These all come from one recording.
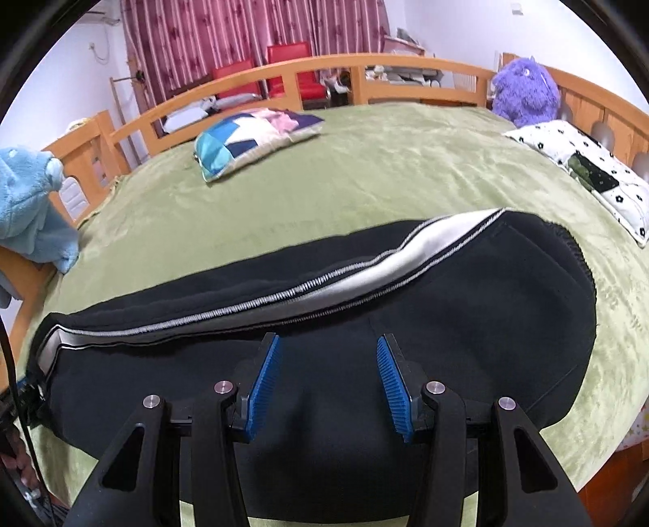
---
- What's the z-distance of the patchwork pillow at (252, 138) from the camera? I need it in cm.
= 52.4
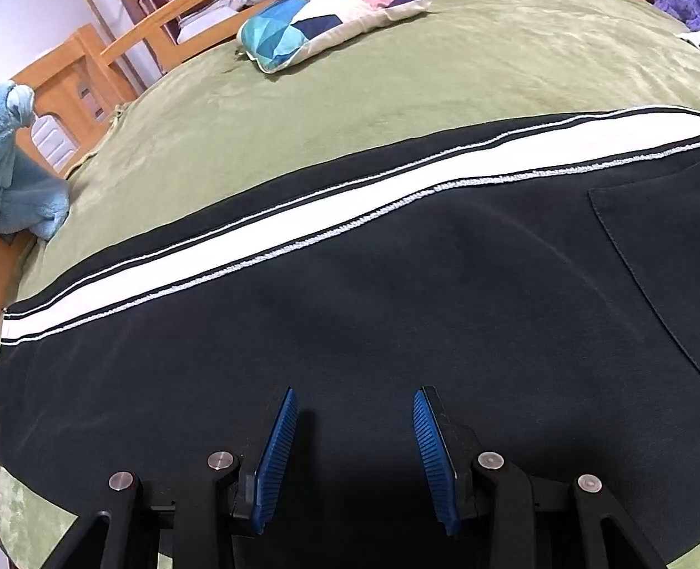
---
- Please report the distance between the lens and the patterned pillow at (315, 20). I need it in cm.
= 43.0
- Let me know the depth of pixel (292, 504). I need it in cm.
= 12.2
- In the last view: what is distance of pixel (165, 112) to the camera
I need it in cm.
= 60.5
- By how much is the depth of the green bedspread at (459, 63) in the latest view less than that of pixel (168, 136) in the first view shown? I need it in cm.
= 45.0
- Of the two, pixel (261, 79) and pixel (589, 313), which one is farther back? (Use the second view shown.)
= pixel (261, 79)
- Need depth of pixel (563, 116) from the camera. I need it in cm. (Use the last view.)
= 18.7
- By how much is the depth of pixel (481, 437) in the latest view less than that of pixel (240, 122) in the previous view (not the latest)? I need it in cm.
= 43.1
